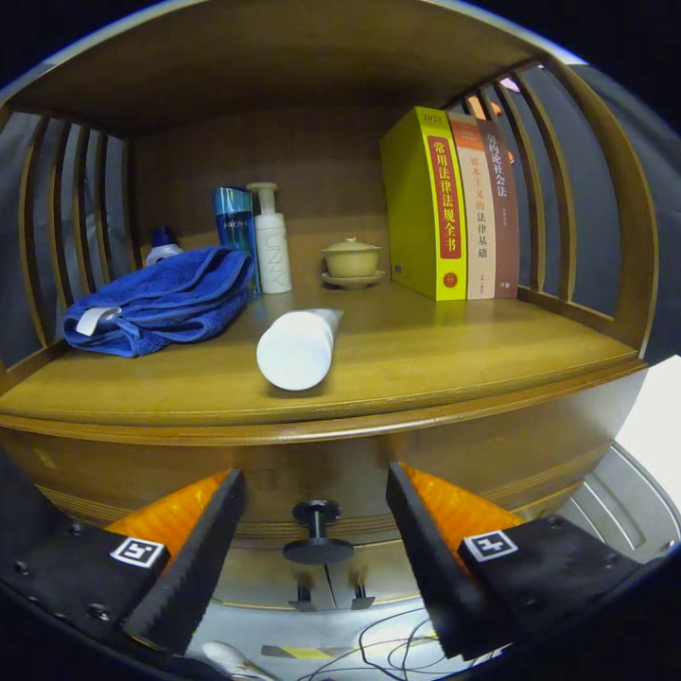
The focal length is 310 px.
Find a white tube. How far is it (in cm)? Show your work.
Location: (295, 341)
Edges: (261, 337), (331, 354)
Apparent size = sqrt((331 - 261)^2 + (354 - 337)^2) = 72 px
True size: about 3.5 cm
Distance = focal length * true size / apparent size = 310 * 3.5 / 72 = 15.1 cm
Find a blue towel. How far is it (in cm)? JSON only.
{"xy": [169, 304], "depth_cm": 22.6}
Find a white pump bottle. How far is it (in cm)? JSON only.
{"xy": [270, 220], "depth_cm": 37.9}
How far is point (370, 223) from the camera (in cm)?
42.3
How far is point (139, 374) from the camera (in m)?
0.197
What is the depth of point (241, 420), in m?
0.148
